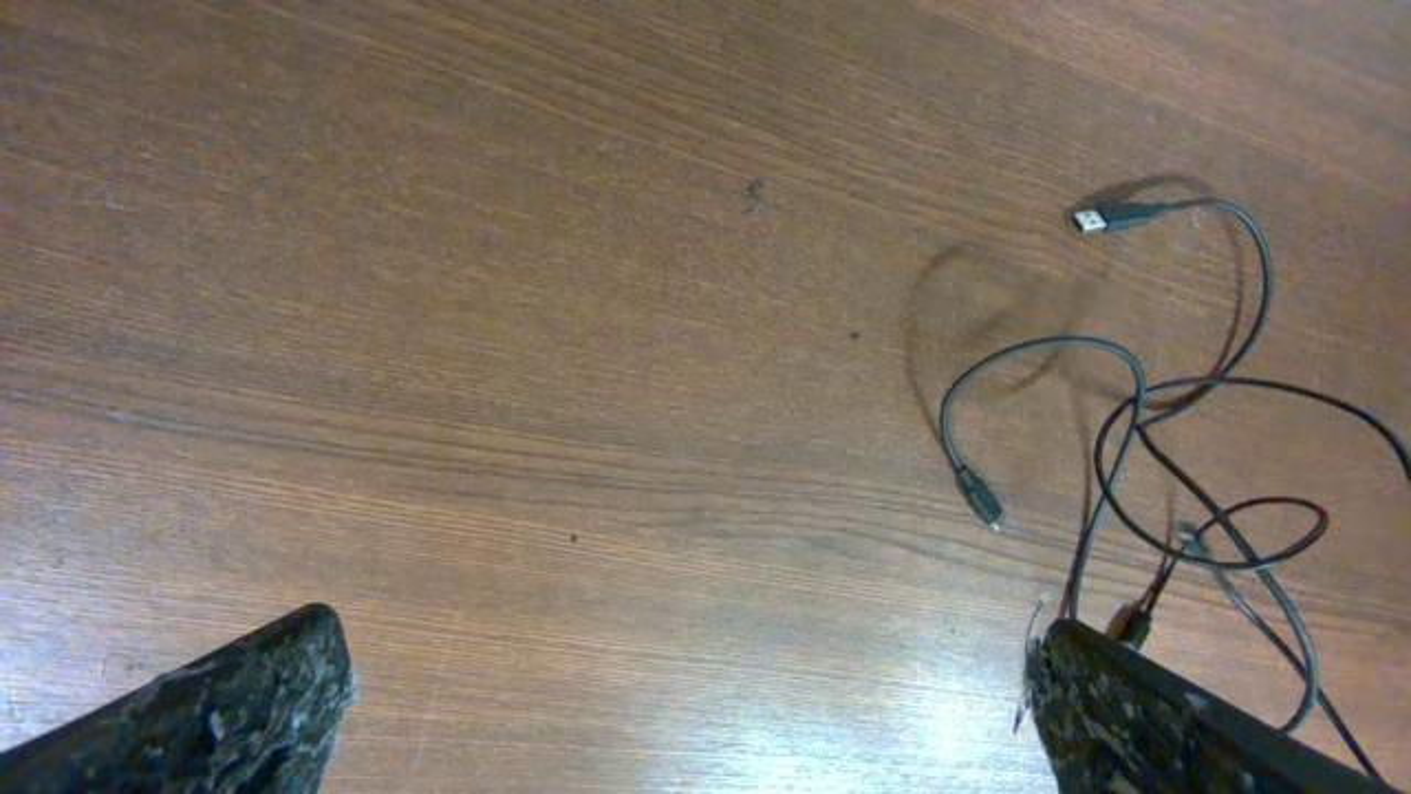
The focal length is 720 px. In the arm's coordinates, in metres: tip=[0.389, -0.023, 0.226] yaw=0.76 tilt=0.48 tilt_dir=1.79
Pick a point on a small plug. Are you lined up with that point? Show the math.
Small plug: at (977, 492)
Spot straight below the gripper: (569, 444)
Offset right in the picture ≈ 0.214 m
Offset up in the picture ≈ -0.031 m
Picture right, in the arm's axes = (cos(yaw), sin(yaw)) = (cos(0.76), sin(0.76)) = (0.725, 0.689)
Picture up, in the arm's axes = (-sin(yaw), cos(yaw)) = (-0.689, 0.725)
Move = offset right * picture right + offset up * picture up = 0.214 * (0.725, 0.689) + (-0.031) * (-0.689, 0.725) = (0.177, 0.125) m
Goal = tip + move = (0.389, -0.023) + (0.177, 0.125) = (0.566, 0.102) m
Length of the move = sqrt(0.177^2 + 0.125^2) = 0.217 m
Lined up (within 0.02 m)? 0.217 >= 0.02, so no
